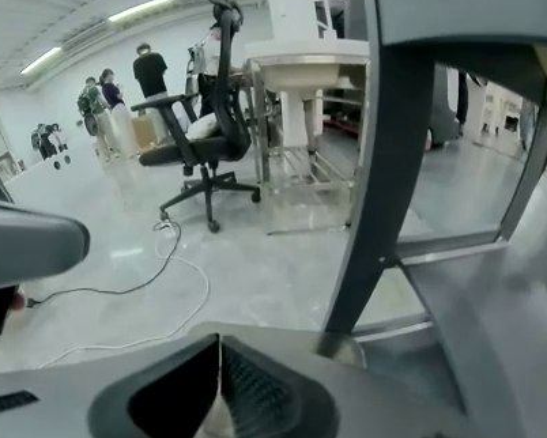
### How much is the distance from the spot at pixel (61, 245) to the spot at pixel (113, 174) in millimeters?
2961 millimeters.

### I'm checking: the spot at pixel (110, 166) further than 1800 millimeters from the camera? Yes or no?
Yes.

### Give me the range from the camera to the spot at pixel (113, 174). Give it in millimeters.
2161 millimeters.

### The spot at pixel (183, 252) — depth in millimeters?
924 millimeters.

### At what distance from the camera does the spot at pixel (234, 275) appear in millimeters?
803 millimeters.

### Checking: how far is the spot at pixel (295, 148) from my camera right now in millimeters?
1439 millimeters.

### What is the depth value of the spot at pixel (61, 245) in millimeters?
59 millimeters.

